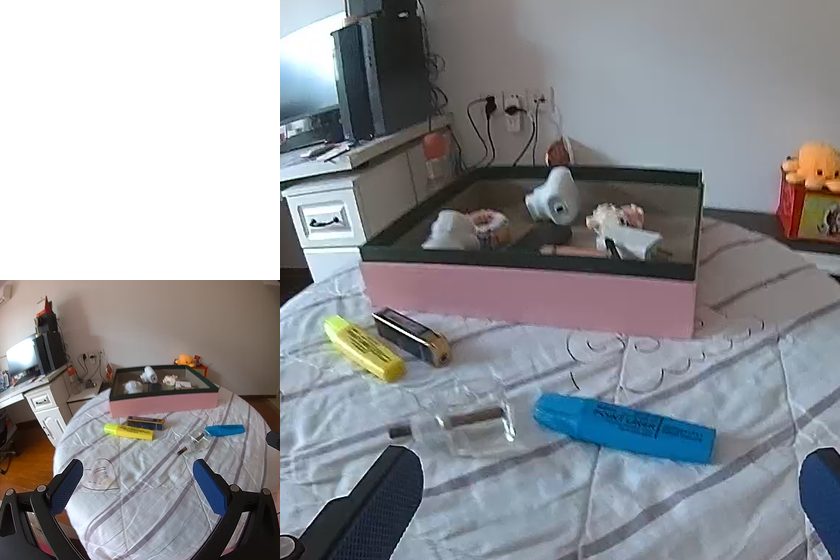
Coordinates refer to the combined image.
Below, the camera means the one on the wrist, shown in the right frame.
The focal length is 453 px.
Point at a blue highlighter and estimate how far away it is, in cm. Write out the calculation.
Pixel: (623, 429)
Edges: (619, 451), (629, 408)
Apparent size = sqrt((629 - 619)^2 + (451 - 408)^2) = 44 px
Real size: about 2.4 cm
Depth = focal length * real size / apparent size = 453 * 2.4 / 44 = 24.7 cm
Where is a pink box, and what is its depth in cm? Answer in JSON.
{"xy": [537, 290], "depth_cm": 32.0}
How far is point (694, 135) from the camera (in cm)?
127.3
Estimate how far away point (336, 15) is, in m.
1.041
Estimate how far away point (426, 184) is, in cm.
123.9
